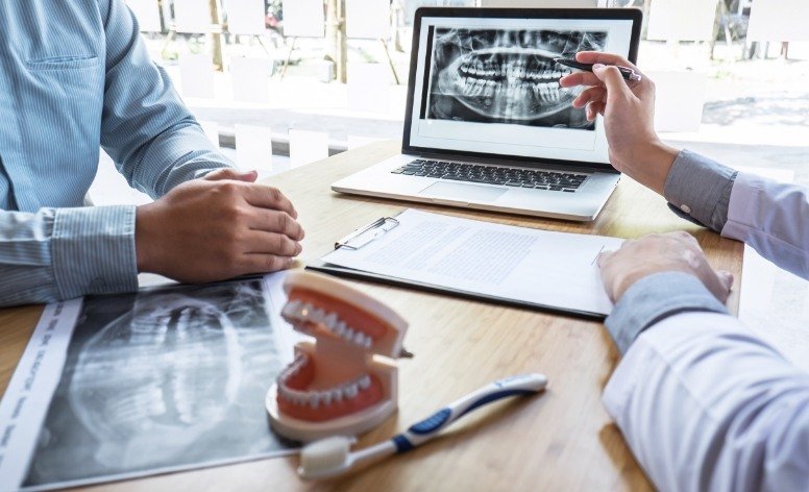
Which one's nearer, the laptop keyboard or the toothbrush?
The toothbrush.
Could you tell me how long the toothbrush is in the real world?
Approx. 0.188m.
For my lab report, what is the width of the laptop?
Approx. 0.322m.
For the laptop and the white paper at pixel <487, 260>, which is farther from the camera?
The laptop.
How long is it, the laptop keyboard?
Approx. 0.232m.
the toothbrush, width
Approx. 0.013m.
